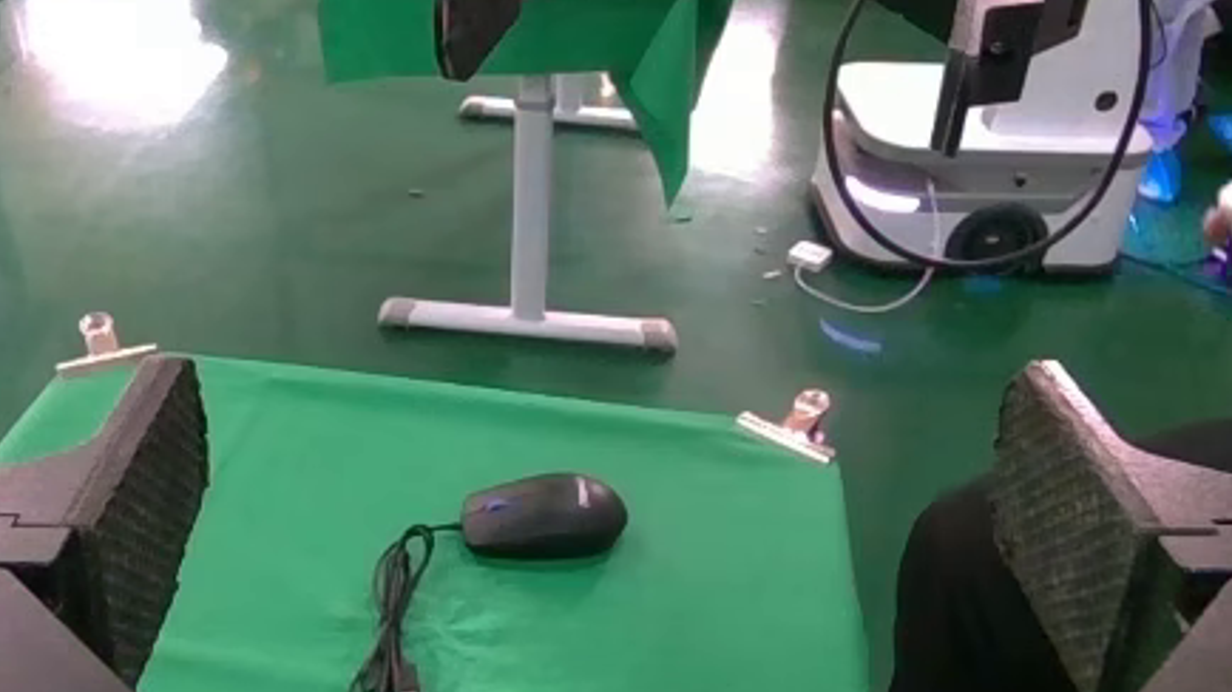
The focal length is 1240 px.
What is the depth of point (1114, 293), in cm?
263.5
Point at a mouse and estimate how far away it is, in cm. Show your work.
Pixel: (552, 517)
Edges: (461, 517), (625, 517)
Apparent size = 625 − 461 = 164 px
Actual size ≈ 10.6 cm
Depth = focal length × actual size ÷ apparent size = 1240 × 10.6 ÷ 164 = 80.1 cm
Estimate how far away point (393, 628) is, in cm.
73.4
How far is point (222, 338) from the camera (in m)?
2.420
